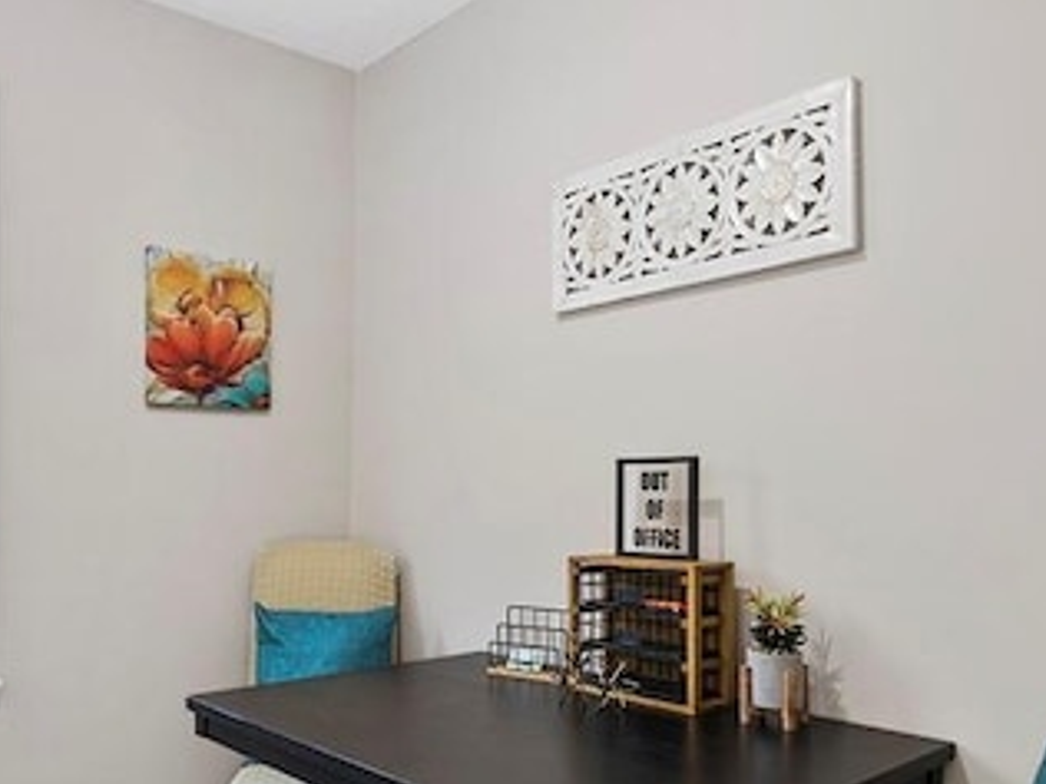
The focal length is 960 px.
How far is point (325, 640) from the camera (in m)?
2.590
